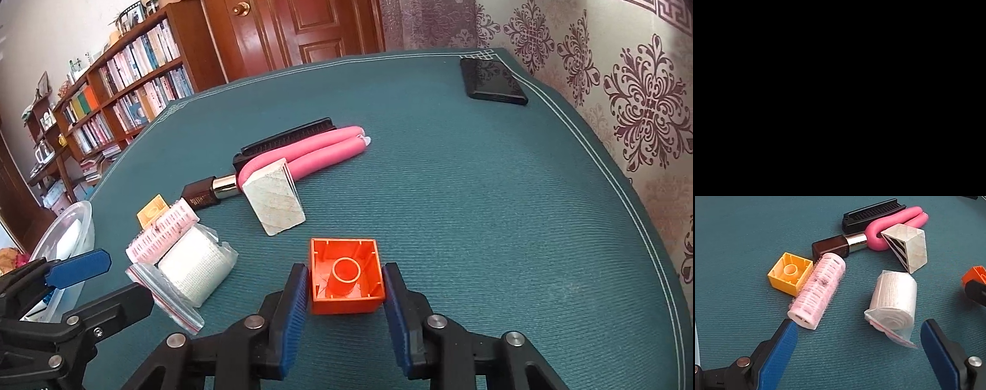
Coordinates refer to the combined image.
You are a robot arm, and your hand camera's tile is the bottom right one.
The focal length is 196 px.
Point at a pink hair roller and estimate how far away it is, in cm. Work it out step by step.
Location: (818, 294)
Opposite edges: (805, 283), (832, 297)
Span in pixels = √((832 - 805)² + (297 - 283)²) = 30 px
Real span ≈ 2.6 cm
Depth = focal length · real span / span in pixels = 196 · 2.6 / 30 = 17.0 cm
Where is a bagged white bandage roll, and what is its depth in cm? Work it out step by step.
Location: (893, 304)
Opposite edges: (868, 308), (915, 309)
Span in pixels = √((915 - 868)² + (309 - 308)²) = 47 px
Real span ≈ 3.7 cm
Depth = focal length · real span / span in pixels = 196 · 3.7 / 47 = 15.4 cm
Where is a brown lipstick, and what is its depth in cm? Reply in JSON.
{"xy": [837, 246], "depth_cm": 19.9}
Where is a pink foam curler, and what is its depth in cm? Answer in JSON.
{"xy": [883, 222], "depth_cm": 22.7}
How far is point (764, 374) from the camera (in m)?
0.065
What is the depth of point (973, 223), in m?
0.295
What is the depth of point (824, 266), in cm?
17.3
